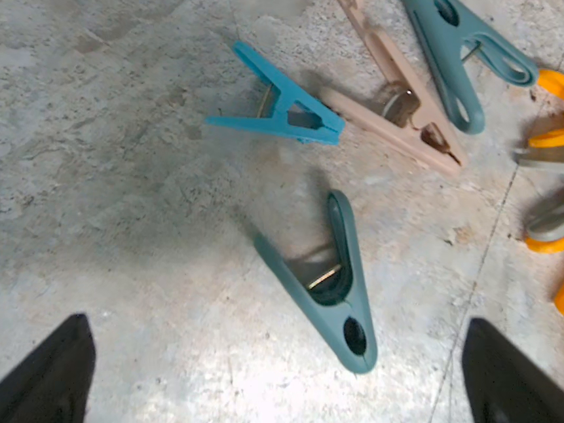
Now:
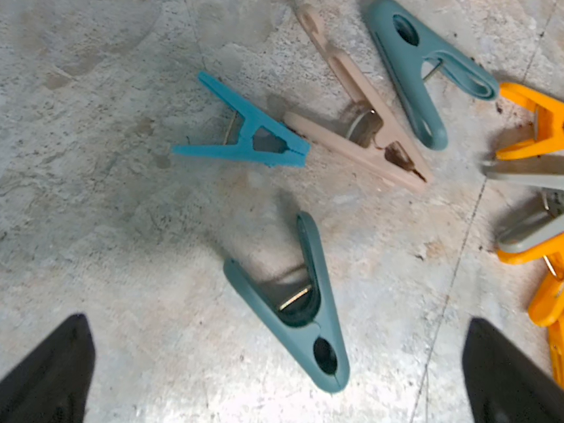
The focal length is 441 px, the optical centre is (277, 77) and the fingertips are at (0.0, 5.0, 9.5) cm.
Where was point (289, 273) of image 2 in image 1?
[317, 252]
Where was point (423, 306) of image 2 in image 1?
[450, 291]
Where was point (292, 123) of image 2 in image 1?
[328, 99]
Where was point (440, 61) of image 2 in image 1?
[478, 44]
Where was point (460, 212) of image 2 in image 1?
[490, 199]
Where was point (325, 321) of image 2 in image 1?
[356, 301]
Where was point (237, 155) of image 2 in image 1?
[271, 129]
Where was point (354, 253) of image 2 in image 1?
[383, 234]
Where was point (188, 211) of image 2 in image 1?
[218, 185]
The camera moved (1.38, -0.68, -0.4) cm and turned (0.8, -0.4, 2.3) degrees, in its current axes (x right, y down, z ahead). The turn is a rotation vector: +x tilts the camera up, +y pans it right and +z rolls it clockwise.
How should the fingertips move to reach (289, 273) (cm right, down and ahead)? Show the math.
In image 1: (317, 252)
Lens distortion: small
Without the rotation = (317, 252) rotated by (-0.8, 0.4, -2.3) degrees = (328, 257)
Shift in x = 328 - 289 = 39 px
Pixels from centre = 328 - 277 = 51 px
Depth = (focal length * move right - pixels from centre * move ahead) / shift = (441 * 1.38 - 51 * (-0.4)) / 39 = (608.58 - (-20.4)) / 39 = 628.98 / 39 = 16.1 cm
Right of the camera: about 0.4 cm
Down from the camera: about 6.7 cm
Offset = (right, down, depth) - fingertips = (0.4, 6.7, 16.1) - (0.0, 5.0, 9.5) = (0.4, 1.7, 6.6) cm
Would closing now pinch that exact spot? no
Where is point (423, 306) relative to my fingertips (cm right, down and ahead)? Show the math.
In image 1: (450, 291)
Lens distortion: small
Without the rotation = (450, 291) rotated by (-0.8, 0.4, -2.3) degrees = (463, 292)
Shift in x = 463 - 423 = 40 px
Pixels from centre = 463 - 277 = 186 px
Depth = (focal length * move right - pixels from centre * move ahead) / shift = (441 * 1.38 - 186 * (-0.4)) / 40 = (608.58 - (-74.4)) / 40 = 682.98 / 40 = 17.1 cm
Right of the camera: about 5.7 cm
Down from the camera: about 8.3 cm
Offset = (right, down, depth) - fingertips = (5.7, 8.3, 17.1) - (0.0, 5.0, 9.5) = (5.7, 3.3, 7.6) cm
Would closing now pinch that exact spot? no
